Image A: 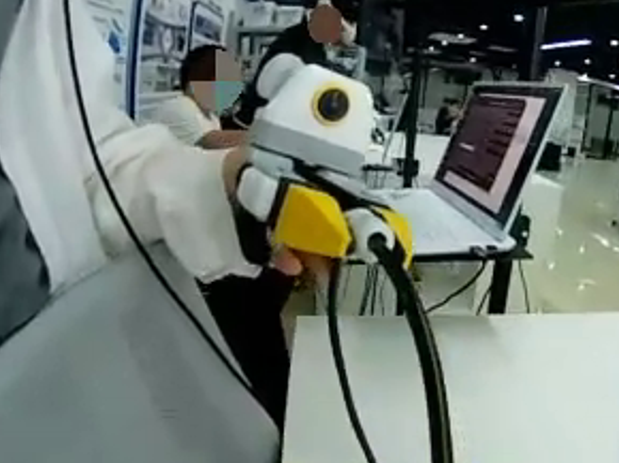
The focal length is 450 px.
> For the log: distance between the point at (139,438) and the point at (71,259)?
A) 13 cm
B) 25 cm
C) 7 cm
A
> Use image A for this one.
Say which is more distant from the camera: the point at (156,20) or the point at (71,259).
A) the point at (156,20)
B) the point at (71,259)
A
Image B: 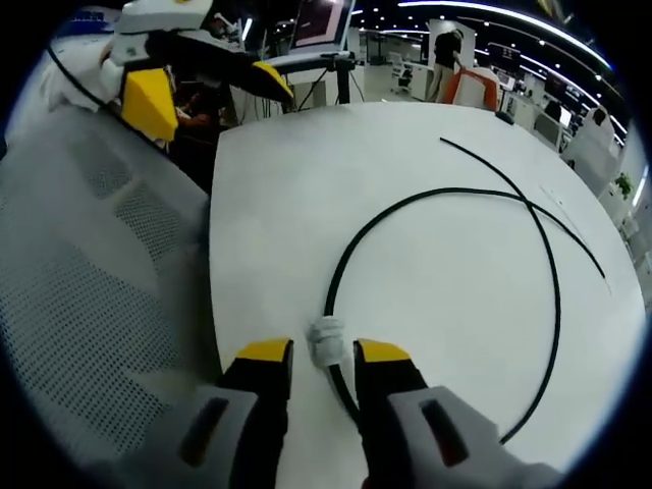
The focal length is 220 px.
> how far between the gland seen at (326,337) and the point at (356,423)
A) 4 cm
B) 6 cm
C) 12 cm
B
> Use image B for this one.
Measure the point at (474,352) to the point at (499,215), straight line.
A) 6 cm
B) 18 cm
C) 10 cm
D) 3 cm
B
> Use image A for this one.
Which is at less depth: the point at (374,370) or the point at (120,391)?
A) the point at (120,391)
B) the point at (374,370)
A
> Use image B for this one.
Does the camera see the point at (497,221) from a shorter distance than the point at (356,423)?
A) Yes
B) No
B
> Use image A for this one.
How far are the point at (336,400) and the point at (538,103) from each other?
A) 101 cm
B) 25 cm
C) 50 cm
C
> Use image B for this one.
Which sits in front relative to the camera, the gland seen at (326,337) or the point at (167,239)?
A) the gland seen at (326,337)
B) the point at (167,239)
A
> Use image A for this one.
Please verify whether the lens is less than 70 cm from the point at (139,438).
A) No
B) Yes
B
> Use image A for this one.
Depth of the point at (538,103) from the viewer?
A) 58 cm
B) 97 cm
A
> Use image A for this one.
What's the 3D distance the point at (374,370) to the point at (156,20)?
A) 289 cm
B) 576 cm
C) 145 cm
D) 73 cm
A
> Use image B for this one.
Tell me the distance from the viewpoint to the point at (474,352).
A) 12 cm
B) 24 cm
A
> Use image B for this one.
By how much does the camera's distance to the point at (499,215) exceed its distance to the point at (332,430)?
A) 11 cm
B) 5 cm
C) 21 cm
A
